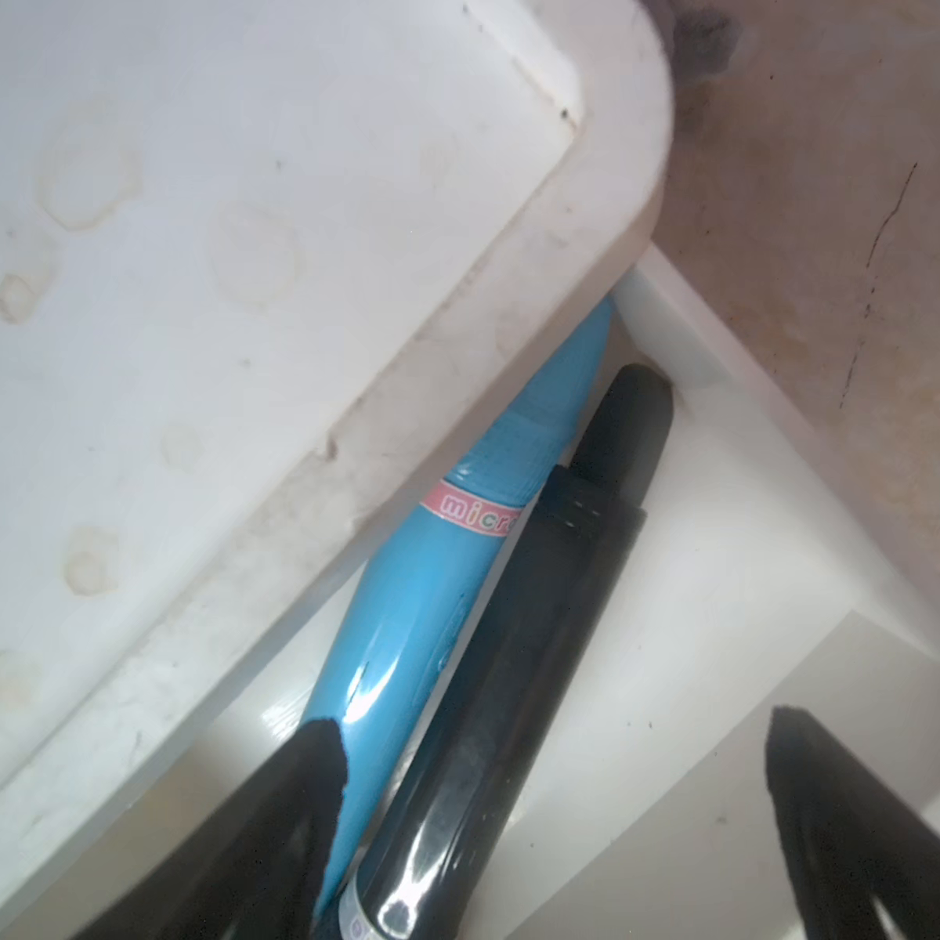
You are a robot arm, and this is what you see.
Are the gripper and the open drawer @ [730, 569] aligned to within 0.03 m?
no
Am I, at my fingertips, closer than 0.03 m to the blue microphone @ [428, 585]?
no
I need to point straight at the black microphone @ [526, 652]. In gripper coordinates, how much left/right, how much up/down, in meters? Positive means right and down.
-0.007, 0.025
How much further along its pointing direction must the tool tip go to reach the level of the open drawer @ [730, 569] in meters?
0.077
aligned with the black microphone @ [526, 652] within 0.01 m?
no
